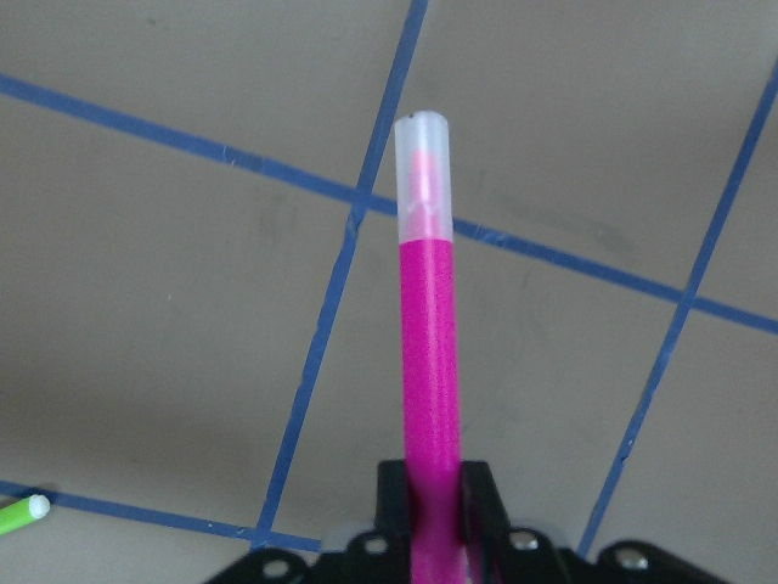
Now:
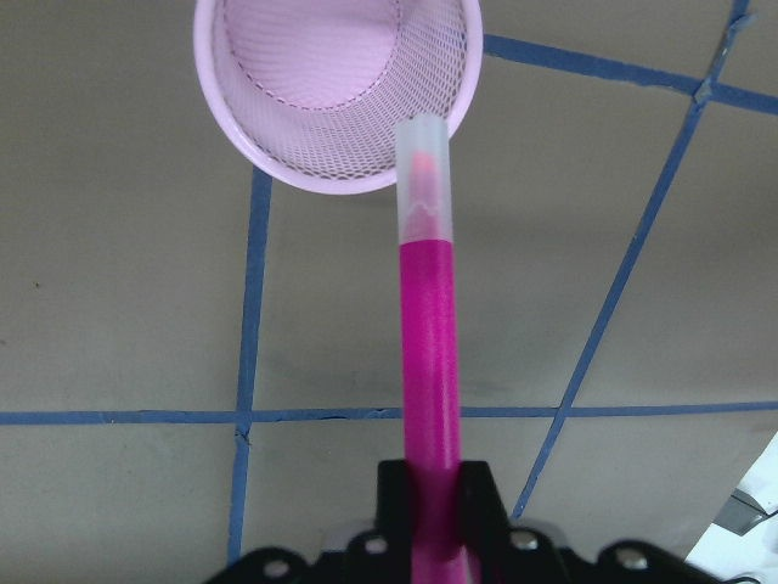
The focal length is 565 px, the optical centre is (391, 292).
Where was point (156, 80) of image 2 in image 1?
out of view
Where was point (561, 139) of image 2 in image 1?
out of view
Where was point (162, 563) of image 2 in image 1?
[217, 398]
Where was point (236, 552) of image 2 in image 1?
[302, 408]
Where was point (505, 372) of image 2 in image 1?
[633, 221]
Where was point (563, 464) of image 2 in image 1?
[682, 382]
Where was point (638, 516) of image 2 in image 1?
[760, 502]
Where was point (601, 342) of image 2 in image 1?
[734, 209]
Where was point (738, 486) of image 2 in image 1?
out of view
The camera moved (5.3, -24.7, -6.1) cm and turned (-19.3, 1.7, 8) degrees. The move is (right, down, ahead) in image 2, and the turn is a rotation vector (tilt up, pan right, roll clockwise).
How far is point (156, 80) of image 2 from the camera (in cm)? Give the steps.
In image 1: out of view, so can't triangulate
Estimated depth ≈ 25.6 cm
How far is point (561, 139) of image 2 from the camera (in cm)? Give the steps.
In image 1: out of view, so can't triangulate
Estimated depth ≈ 31.5 cm
